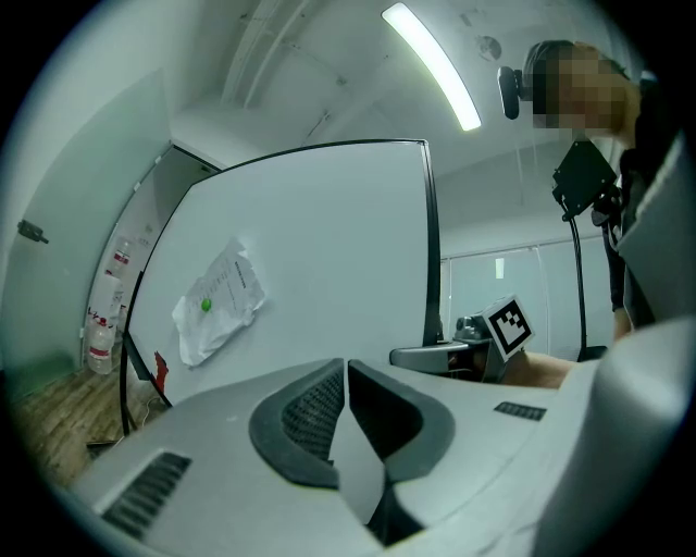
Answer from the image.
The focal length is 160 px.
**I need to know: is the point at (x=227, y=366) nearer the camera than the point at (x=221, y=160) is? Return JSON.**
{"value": true}

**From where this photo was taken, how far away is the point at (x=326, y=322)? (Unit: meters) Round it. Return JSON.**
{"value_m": 0.26}

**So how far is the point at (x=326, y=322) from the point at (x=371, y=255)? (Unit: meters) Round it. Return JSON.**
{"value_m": 0.14}

